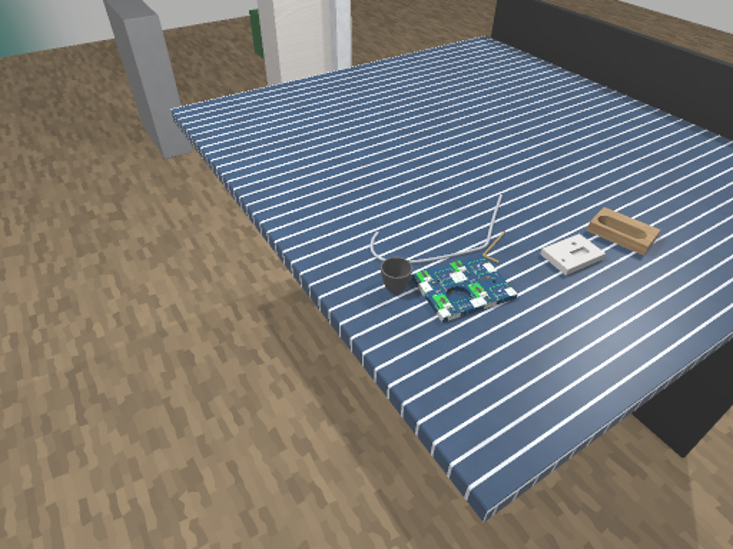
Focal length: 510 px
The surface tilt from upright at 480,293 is 90°.
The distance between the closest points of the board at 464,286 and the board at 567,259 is 0.093 m.
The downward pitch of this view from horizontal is 43°.
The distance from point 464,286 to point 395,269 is 0.103 m.
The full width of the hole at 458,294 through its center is 0.036 m.
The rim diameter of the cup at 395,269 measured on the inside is 0.042 m.
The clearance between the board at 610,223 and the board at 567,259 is 0.033 m.
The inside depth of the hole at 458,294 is 0.009 m.
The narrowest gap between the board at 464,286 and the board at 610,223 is 0.202 m.
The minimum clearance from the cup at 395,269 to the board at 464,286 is 0.009 m.
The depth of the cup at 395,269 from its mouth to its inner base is 0.030 m.
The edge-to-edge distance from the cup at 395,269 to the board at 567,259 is 0.221 m.
